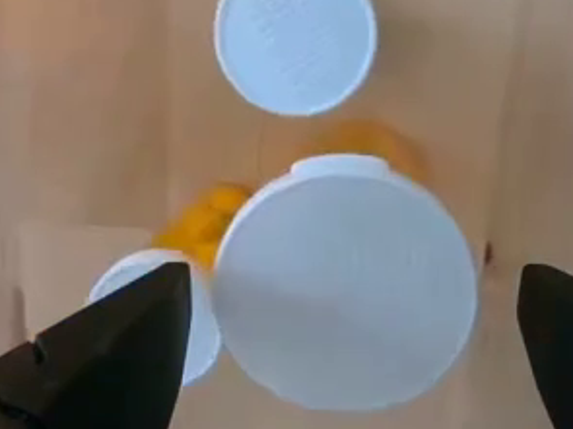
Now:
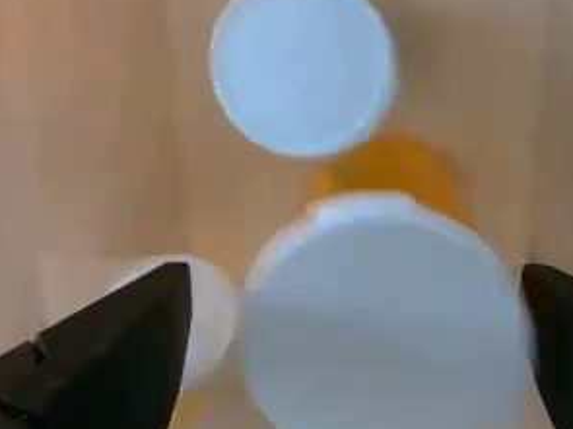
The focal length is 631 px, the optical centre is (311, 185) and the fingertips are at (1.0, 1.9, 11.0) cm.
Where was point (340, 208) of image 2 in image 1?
[320, 164]
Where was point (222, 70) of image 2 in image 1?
[225, 32]
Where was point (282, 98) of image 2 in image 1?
[278, 60]
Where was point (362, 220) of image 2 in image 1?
[339, 177]
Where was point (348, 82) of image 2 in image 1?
[338, 51]
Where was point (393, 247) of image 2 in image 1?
[366, 205]
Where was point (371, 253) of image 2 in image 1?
[346, 209]
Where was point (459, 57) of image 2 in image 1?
[434, 52]
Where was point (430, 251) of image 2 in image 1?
[399, 210]
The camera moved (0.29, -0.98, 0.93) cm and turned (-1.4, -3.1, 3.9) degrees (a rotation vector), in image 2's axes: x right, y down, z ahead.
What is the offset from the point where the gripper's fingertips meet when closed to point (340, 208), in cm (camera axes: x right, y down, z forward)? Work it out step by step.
Match in image 1: (320, 164)
Lens distortion: small
Corrected for the turn = (320, 164) rotated by (1.4, 3.1, -3.9) degrees = (352, 147)
Disparity in y = 147 - 208 = -61 px
Pixels from centre = 147 - 185 = -38 px
Depth = (focal length * move down - pixels from centre * move ahead) / disparity = (631 * (-0.98) - (-38) * 0.93) / (-61) = (-618.38 - (-35.34)) / (-61) = -583.04 / (-61) = 9.6 cm
Right of the camera = (x - centre x) * depth / focal length = (340 - 311) * 9.6 / 631 = 0.4 cm
Down from the camera = (y - centre y) * depth / focal length = (208 - 185) * 9.6 / 631 = 0.3 cm
From the fingertips = (right, down, depth) - fingertips = (0.4, 0.3, 9.6) - (1.0, 1.9, 11.0) = (-0.6, -1.6, -1.4) cm
Between the fingers? no
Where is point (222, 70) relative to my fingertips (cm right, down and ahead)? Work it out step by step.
Match in image 1: (225, 32)
Lens distortion: small
Corrected for the turn = (225, 32) rotated by (1.4, 3.1, -3.9) degrees = (248, 22)
Disparity in y = 22 - 70 = -48 px
Pixels from centre = 22 - 185 = -163 px
Depth = (focal length * move down - pixels from centre * move ahead) / disparity = (631 * (-0.98) - (-163) * 0.93) / (-48) = (-618.38 - (-151.59)) / (-48) = -466.79 / (-48) = 9.7 cm
Right of the camera = (x - centre x) * depth / focal length = (222 - 311) * 9.7 / 631 = -1.4 cm
Down from the camera = (y - centre y) * depth / focal length = (70 - 185) * 9.7 / 631 = -1.8 cm
From the fingertips = (right, down, depth) - fingertips = (-1.4, -1.8, 9.7) - (1.0, 1.9, 11.0) = (-2.4, -3.7, -1.3) cm
Between the fingers? no
